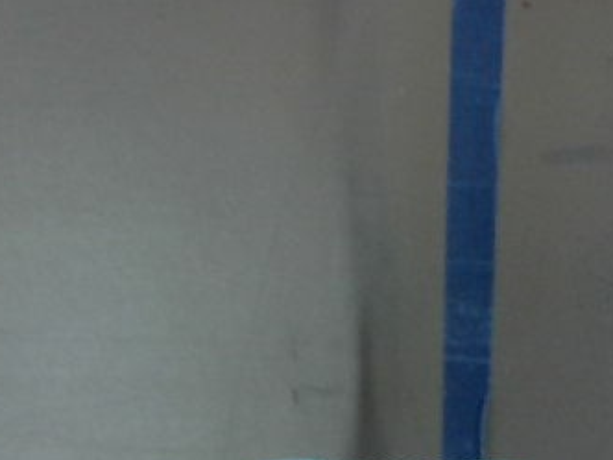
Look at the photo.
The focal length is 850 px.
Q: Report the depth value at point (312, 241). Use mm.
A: 176 millimetres
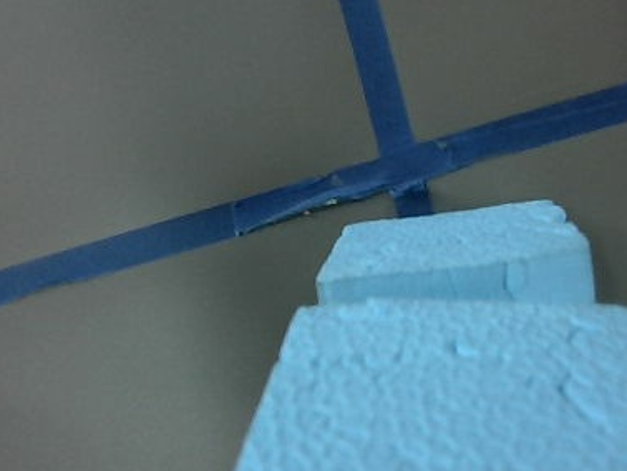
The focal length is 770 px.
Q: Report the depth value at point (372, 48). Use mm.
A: 199 millimetres
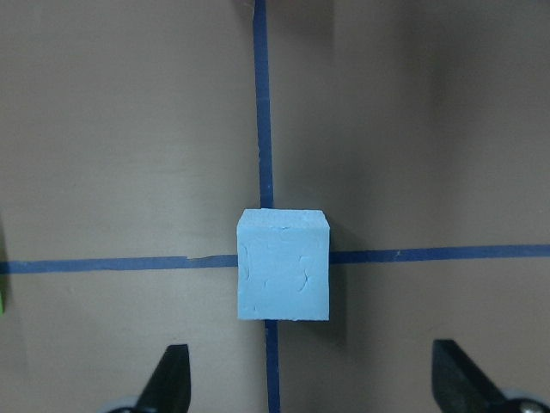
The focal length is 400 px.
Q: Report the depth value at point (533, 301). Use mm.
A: 300 millimetres
